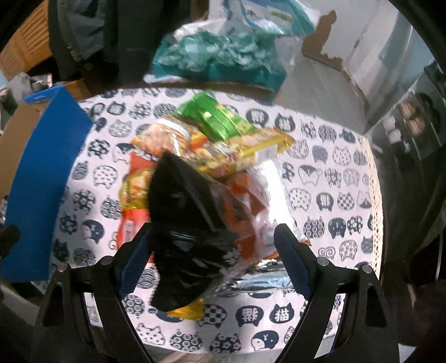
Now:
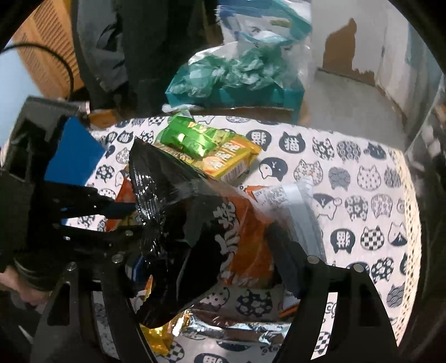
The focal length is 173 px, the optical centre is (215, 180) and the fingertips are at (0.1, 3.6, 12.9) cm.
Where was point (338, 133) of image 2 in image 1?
[319, 118]
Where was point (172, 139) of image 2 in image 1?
[195, 114]
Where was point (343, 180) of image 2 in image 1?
[323, 156]
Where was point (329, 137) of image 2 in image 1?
[312, 121]
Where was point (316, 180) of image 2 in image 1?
[303, 154]
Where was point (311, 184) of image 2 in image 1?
[299, 157]
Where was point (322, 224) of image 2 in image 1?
[309, 188]
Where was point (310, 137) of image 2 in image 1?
[298, 119]
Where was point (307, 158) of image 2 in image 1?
[296, 136]
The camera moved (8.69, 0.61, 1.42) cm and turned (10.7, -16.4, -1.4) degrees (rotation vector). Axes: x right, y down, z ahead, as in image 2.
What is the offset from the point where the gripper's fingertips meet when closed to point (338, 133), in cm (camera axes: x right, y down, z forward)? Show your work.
Same point in image 1: (319, 118)
Lens distortion: significant, but it mostly cancels in the depth
With the camera's turn undone = (319, 118) rotated by (-10.7, 16.4, 1.4) degrees = (396, 145)
Disparity in x = 396 - 338 = 58 px
Pixels from centre = 396 - 215 = 181 px
Depth = (focal length * move right - pixels from centre * move ahead) / disparity = (173 * 8.69 - 181 * 1.42) / 58 = (1503.37 - 257.02) / 58 = 1246.35 / 58 = 21.5 cm
Right of the camera ~ 19.5 cm
Down from the camera ~ -7.5 cm
Offset = (right, down, depth) - fingertips = (19.5, -7.5, 21.5) - (0.1, 3.6, 12.9) = (19.4, -11.1, 8.6) cm
Between the fingers? no
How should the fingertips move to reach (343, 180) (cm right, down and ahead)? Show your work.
Same point in image 1: (323, 156)
Lens distortion: significant, but it mostly cancels in the depth
With the camera's turn undone = (323, 156) rotated by (-10.7, 16.4, 1.4) degrees = (409, 191)
Disparity in x = 409 - 343 = 66 px
Pixels from centre = 409 - 215 = 194 px
Depth = (focal length * move right - pixels from centre * move ahead) / disparity = (173 * 8.69 - 194 * 1.42) / 66 = (1503.37 - 275.48) / 66 = 1227.89 / 66 = 18.6 cm
Right of the camera ~ 17.3 cm
Down from the camera ~ -0.1 cm
Offset = (right, down, depth) - fingertips = (17.3, -0.1, 18.6) - (0.1, 3.6, 12.9) = (17.2, -3.7, 5.7) cm
Between the fingers? no
